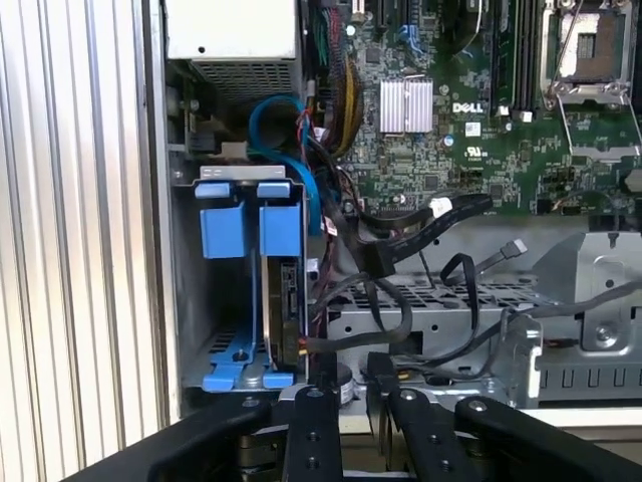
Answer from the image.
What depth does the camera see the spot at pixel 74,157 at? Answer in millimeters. Somewhere near 352 mm.
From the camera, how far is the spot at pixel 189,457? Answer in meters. Roughly 0.086 m from the viewpoint.
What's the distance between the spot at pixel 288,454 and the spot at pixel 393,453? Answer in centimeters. Approximately 3.1 cm.
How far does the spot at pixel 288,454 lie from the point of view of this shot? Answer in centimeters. 8.2 cm.
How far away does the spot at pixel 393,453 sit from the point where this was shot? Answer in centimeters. The camera is 9.8 cm from the spot at pixel 393,453.
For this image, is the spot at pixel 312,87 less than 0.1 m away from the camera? no
